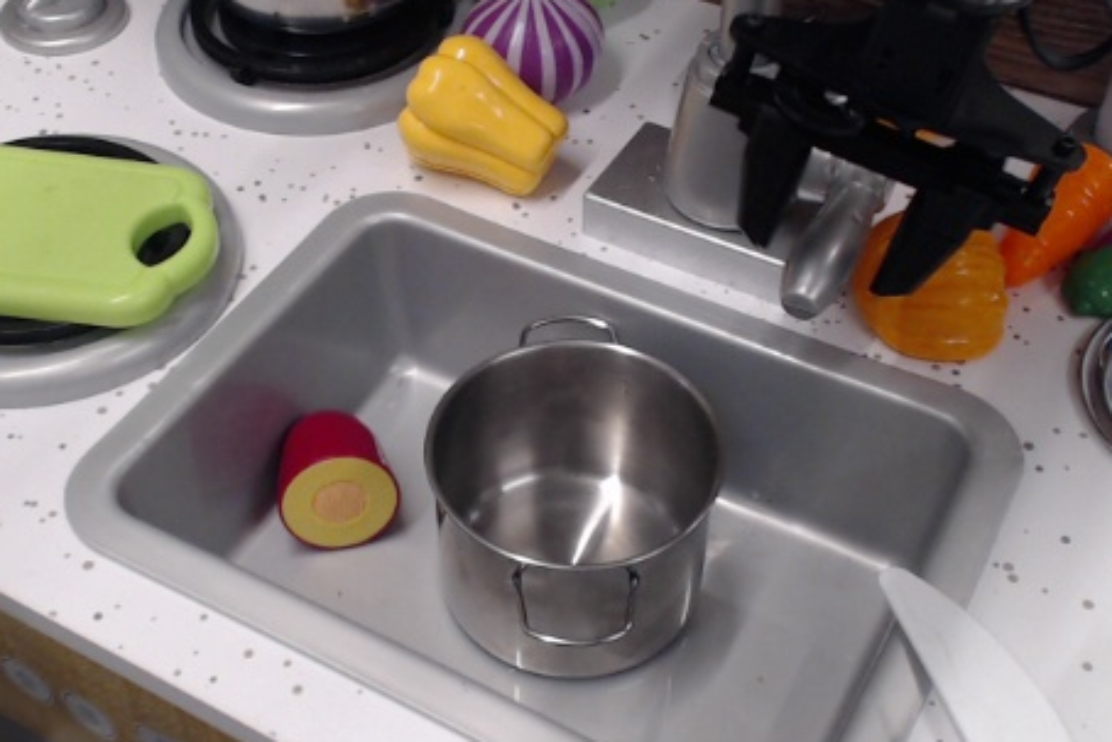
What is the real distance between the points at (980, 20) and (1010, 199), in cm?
6.2
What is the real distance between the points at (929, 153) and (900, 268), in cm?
3.6
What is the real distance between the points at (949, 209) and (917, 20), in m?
0.059
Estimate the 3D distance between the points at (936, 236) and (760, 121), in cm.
6.1
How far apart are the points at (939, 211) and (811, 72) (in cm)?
5.5
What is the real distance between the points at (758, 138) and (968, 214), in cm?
6.3
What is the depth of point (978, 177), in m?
0.419
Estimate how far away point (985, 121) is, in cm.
41.3
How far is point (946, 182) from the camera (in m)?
0.421
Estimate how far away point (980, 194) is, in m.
0.417
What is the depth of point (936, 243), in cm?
43.2
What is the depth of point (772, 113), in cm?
42.4
